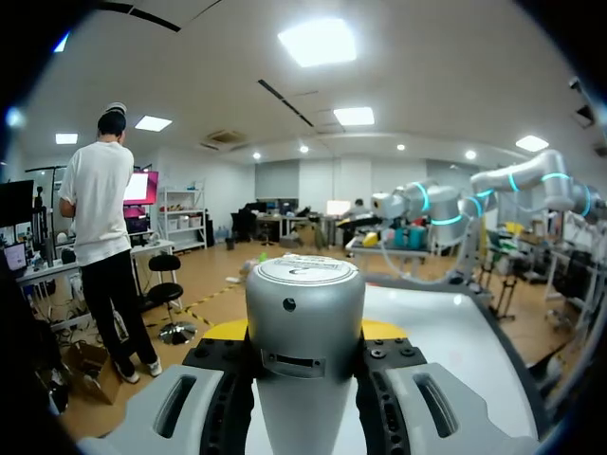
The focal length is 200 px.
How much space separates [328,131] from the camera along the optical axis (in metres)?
3.661

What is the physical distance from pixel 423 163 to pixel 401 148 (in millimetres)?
763

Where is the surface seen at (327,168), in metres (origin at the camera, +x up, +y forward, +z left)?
(1.734, 5.021, -0.497)

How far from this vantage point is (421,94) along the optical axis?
6.069 ft

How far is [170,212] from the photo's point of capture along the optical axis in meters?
3.636

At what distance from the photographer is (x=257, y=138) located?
4024 mm

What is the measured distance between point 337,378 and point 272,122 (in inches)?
151.90

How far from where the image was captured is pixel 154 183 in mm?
1609

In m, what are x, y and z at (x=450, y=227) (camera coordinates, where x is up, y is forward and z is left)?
(0.023, 0.481, -0.416)

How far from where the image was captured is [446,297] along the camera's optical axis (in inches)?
23.07

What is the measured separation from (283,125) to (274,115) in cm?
49.0

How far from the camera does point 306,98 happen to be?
2.394 metres

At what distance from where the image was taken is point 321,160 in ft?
16.597

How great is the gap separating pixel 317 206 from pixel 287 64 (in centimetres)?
383.4

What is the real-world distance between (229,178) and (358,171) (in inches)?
139.31

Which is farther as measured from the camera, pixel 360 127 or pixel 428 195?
pixel 360 127

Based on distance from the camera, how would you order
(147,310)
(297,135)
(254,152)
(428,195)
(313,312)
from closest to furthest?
(313,312)
(428,195)
(147,310)
(297,135)
(254,152)

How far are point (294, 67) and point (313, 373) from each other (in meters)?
2.493

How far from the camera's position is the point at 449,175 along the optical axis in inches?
154.25

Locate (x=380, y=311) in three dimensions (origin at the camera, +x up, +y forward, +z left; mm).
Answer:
(-229, 543, -216)

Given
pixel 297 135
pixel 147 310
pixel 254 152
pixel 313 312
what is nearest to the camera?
pixel 313 312

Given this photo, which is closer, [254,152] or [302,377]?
[302,377]

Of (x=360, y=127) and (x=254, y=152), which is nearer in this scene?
(x=360, y=127)
